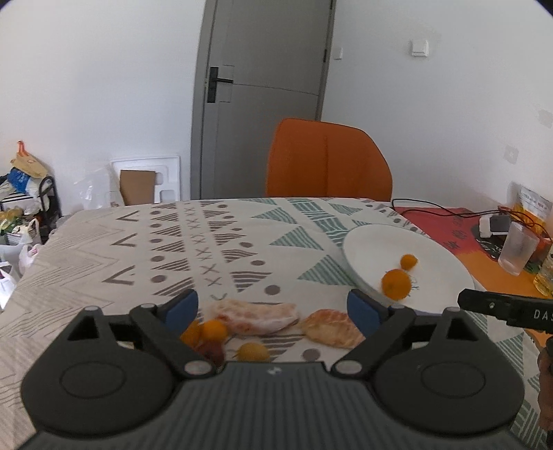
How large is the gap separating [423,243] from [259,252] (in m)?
0.268

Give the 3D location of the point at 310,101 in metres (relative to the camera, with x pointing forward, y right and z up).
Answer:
(1.619, 0.253, 0.902)

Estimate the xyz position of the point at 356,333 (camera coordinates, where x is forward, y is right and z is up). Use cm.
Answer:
(22.9, 8.0, -9.9)

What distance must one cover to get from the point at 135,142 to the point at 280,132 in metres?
1.123

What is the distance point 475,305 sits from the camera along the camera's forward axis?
0.168 meters

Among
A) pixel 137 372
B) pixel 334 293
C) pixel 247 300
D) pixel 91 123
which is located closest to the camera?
pixel 137 372

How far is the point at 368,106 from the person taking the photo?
122.5cm

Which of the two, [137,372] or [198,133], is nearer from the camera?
[137,372]

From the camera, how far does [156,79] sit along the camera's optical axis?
1229mm

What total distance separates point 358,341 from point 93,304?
280 mm

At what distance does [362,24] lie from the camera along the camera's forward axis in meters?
1.103

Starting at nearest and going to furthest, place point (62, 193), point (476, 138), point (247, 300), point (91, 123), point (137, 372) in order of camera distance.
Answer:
point (137, 372) → point (247, 300) → point (476, 138) → point (91, 123) → point (62, 193)

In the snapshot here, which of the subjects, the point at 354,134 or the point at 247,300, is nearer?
the point at 247,300

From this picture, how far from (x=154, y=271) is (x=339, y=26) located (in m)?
1.863

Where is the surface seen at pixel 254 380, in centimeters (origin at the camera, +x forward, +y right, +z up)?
(5.5, -0.5, -3.6)

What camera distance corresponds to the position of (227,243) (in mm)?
359

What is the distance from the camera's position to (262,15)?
1.210 m

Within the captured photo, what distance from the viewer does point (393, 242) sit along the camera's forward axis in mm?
382

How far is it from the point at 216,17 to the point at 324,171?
49.62 inches

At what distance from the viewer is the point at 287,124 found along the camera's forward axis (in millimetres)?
742

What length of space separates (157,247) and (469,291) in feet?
1.232

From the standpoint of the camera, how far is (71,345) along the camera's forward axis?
55 millimetres
